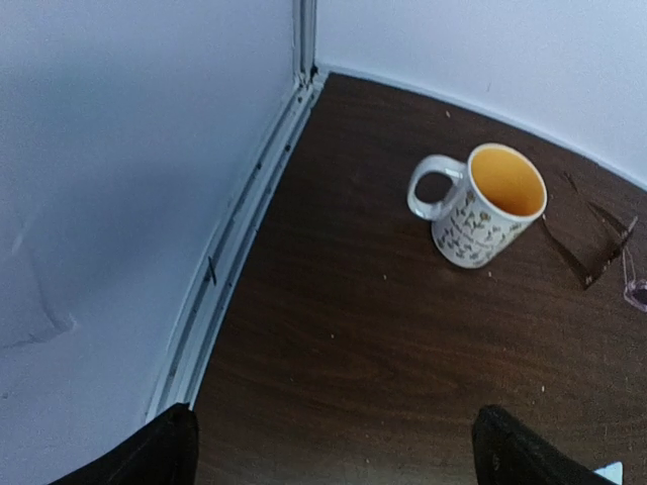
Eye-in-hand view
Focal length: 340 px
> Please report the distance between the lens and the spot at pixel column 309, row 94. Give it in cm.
About 50 cm.
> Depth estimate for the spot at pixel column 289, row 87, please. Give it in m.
Somewhere near 0.51 m.
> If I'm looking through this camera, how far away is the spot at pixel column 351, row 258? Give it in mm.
Roughly 374 mm.
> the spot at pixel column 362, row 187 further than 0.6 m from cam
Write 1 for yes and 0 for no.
0
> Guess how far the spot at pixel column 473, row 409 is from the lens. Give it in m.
The camera is 0.31 m from the spot at pixel column 473, row 409.
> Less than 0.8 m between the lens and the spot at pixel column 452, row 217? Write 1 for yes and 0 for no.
1
